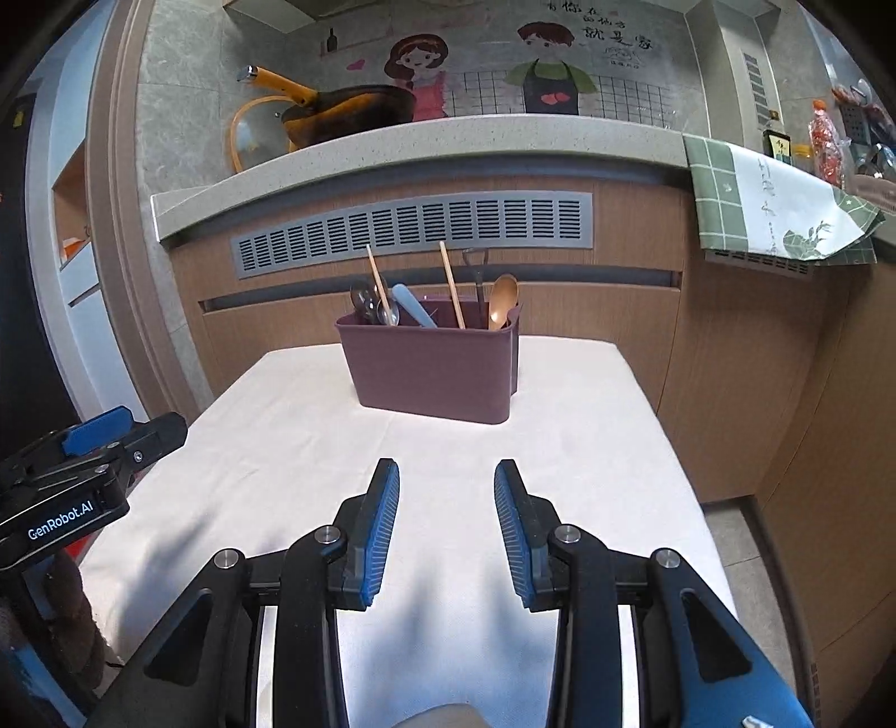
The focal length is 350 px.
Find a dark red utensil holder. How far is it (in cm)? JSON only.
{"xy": [449, 372], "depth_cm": 33.3}
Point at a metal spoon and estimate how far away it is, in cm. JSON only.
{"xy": [505, 292], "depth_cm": 34.5}
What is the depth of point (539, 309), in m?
0.490
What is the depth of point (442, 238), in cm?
46.0
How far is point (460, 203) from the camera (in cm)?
43.2
